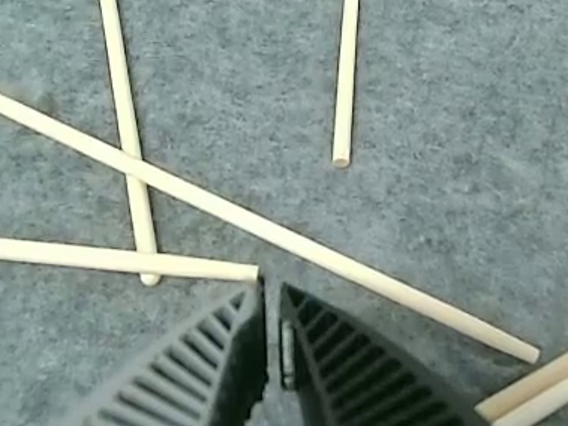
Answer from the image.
Range to pixel (110, 120)? In cm, please. Number only. 21.8
Range to pixel (33, 338)? In cm, please. Number only. 18.3
Range to pixel (391, 123)? In cm, please. Number only. 22.6
Range to pixel (96, 288)? In cm, please. Number only. 19.0
Range to pixel (285, 63)? In cm, please. Number only. 23.6
